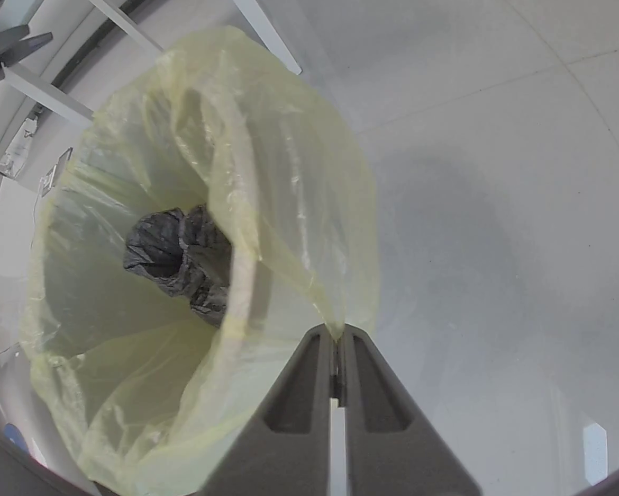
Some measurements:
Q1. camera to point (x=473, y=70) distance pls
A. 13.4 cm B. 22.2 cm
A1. B.

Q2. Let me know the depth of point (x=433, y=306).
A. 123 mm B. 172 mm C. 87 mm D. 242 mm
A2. D.

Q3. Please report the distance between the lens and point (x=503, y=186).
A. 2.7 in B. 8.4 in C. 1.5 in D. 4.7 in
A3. B.

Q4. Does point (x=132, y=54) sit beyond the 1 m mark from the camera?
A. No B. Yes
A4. A.

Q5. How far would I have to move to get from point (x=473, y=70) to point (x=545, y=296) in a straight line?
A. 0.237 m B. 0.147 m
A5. A.

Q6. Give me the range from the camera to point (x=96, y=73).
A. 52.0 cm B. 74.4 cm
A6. B.

